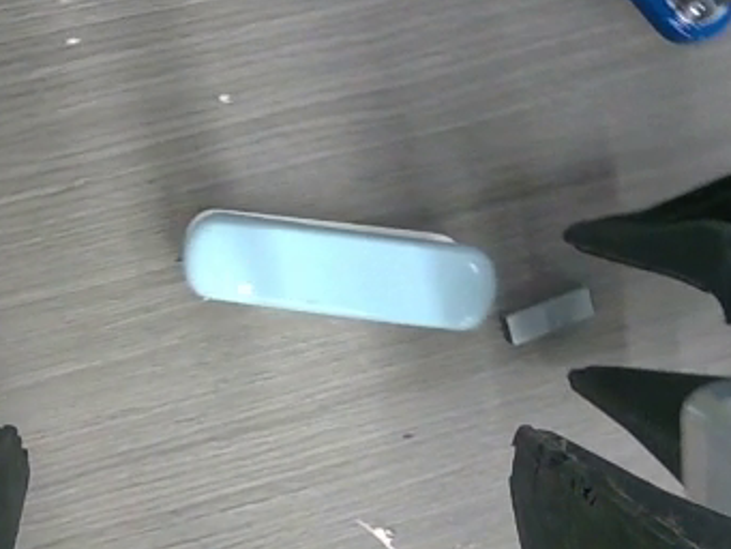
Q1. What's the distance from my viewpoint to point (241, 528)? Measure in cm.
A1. 33.3

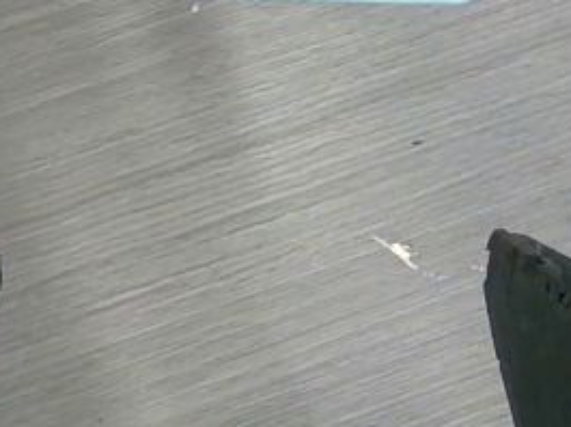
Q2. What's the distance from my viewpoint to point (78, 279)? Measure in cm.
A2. 32.9

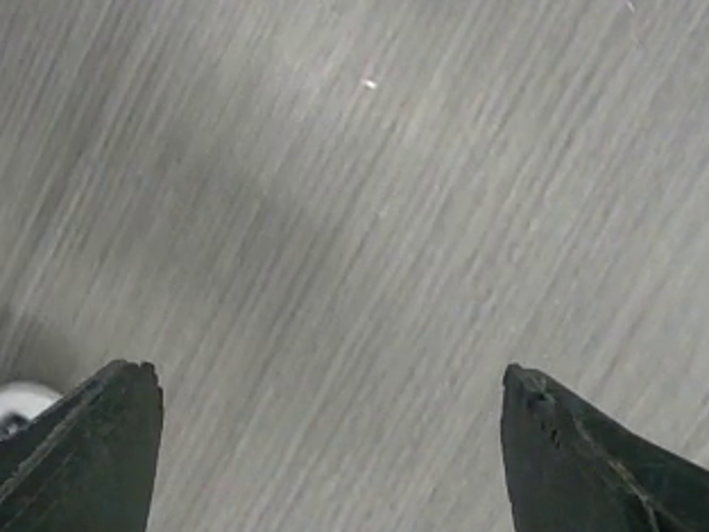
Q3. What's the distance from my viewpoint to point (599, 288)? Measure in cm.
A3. 24.4

